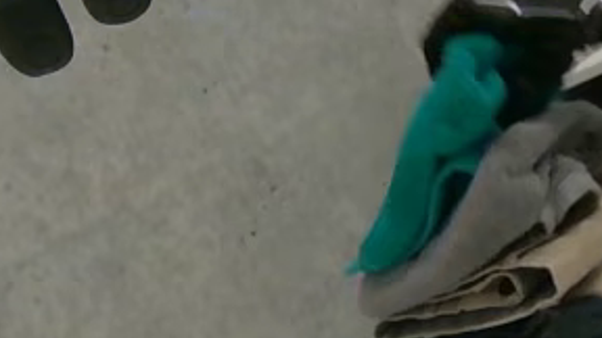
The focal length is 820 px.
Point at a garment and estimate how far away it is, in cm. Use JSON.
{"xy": [452, 128], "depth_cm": 55.5}
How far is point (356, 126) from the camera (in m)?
1.181
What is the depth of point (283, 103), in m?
1.077
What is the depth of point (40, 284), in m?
0.753
